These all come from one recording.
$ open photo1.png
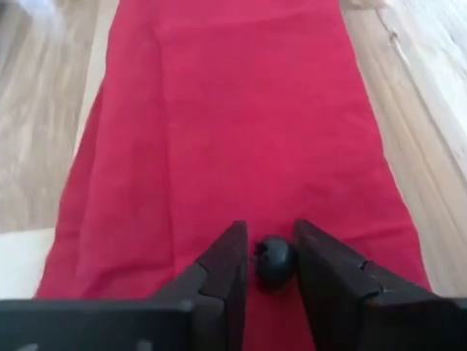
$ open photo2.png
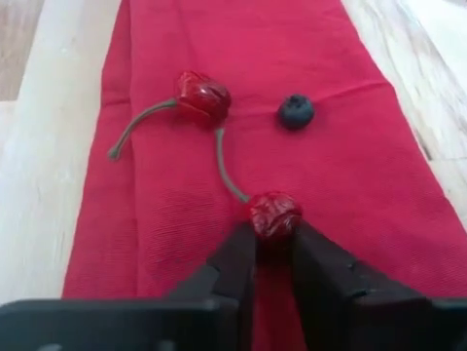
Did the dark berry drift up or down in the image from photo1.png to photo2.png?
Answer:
up
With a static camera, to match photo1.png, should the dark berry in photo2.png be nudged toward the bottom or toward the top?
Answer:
toward the bottom
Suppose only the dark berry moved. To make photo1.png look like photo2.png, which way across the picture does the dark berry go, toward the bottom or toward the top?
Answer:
toward the top
